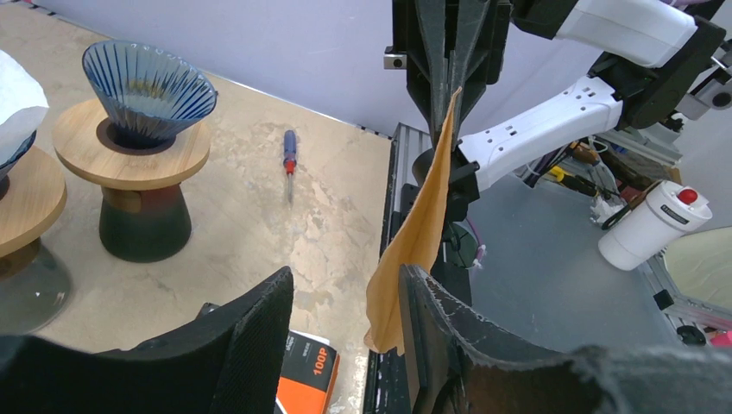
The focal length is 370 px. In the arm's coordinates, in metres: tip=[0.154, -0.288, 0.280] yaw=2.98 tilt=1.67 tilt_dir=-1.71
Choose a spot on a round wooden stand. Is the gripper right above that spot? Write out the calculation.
Round wooden stand: pixel (34, 276)
Where the gripper would land: below the picture
Error right in the picture ≈ -0.226 m
Error up in the picture ≈ 0.102 m
Picture right, in the arm's axes = (cos(yaw), sin(yaw)) = (cos(2.98), sin(2.98)) = (-0.987, 0.161)
Picture up, in the arm's axes = (-sin(yaw), cos(yaw)) = (-0.161, -0.987)
Move = error right * picture right + error up * picture up = -0.226 * (-0.987, 0.161) + 0.102 * (-0.161, -0.987) = (0.207, -0.137) m
New position = tip + move = (0.154, -0.288) + (0.207, -0.137) = (0.361, -0.425) m
Length of the move = sqrt(0.207^2 + (-0.137)^2) = 0.248 m
Lined up (within 0.02 m)? 0.248 >= 0.02, so no
